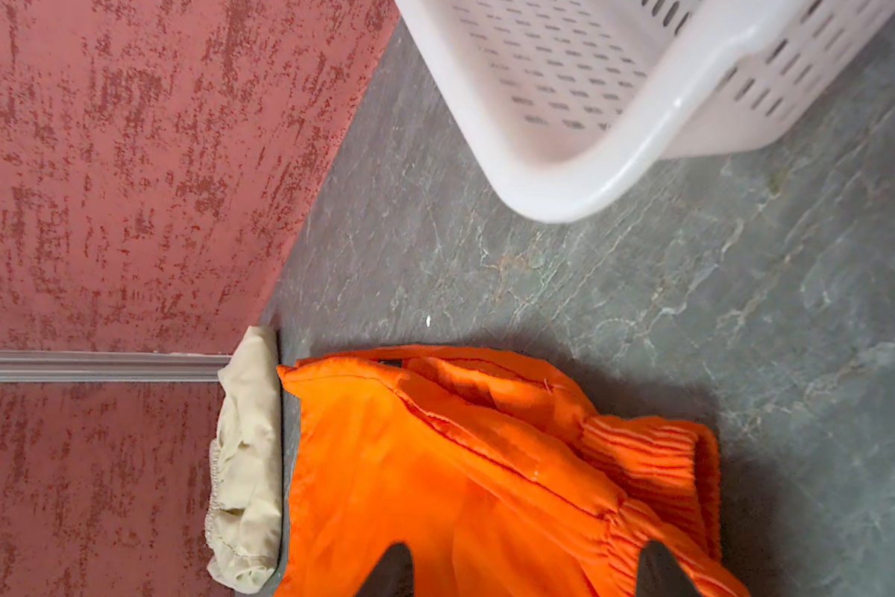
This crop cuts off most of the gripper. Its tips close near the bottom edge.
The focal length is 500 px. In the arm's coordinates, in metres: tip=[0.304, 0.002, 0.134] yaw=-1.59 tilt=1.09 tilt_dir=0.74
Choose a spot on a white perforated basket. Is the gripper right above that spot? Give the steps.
White perforated basket: at (637, 1)
Going straight down, the gripper lands at: (802, 500)
Gap right in the image ≈ -0.039 m
Gap up in the image ≈ 0.199 m
Image right, in the arm's axes = (cos(yaw), sin(yaw)) = (cos(-1.59), sin(-1.59)) = (-0.019, -1.000)
Image up, in the arm's axes = (-sin(yaw), cos(yaw)) = (1.000, -0.019)
Move = gap right × image right + gap up × image up = -0.039 × (-0.019, -1.000) + 0.199 × (1.000, -0.019) = (0.200, 0.035) m
Goal = tip + move = (0.304, 0.002) + (0.200, 0.035) = (0.504, 0.037) m
Length of the move = √(0.200² + 0.035²) = 0.203 m
Lined up (within 0.02 m)? 0.203 ≥ 0.02, so no
